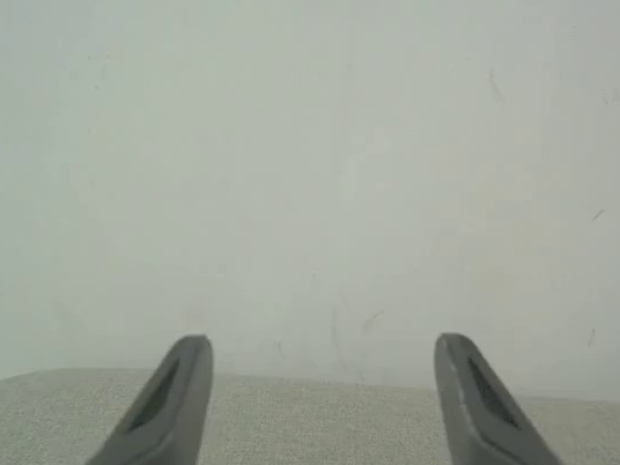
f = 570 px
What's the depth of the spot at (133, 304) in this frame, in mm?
582 millimeters
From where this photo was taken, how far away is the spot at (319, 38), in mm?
476 millimeters
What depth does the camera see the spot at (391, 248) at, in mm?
534 millimeters
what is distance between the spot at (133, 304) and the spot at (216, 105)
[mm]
221 millimeters
